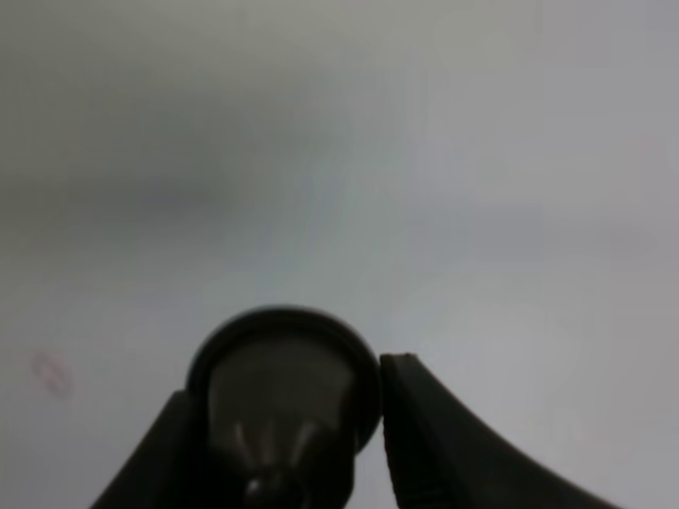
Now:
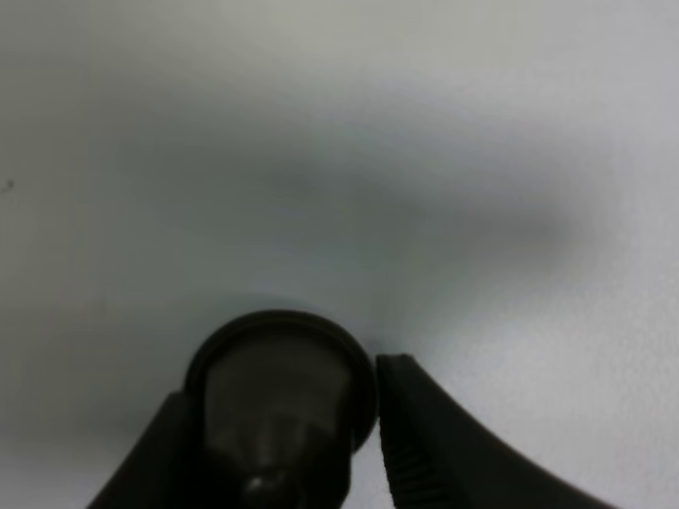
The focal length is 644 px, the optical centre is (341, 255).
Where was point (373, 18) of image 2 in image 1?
[297, 45]
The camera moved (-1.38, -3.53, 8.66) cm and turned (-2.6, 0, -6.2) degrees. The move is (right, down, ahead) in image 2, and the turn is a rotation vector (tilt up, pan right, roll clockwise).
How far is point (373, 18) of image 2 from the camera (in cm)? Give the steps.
Same point in image 1: (297, 45)
Lens distortion: small
With the camera's turn undone = (297, 45) rotated by (2.6, 0, 6.2) degrees = (321, 9)
Disparity in x = 321 − 373 = -52 px
Pixels from centre = 321 − 341 = -20 px
Depth = (focal length × move right − pixels from centre × move ahead) / disparity = (644 × (-1.38) − (-20) × 8.66) / (-52) = (-888.72 − (-173.2)) / (-52) = -715.52 / (-52) = 13.8 cm
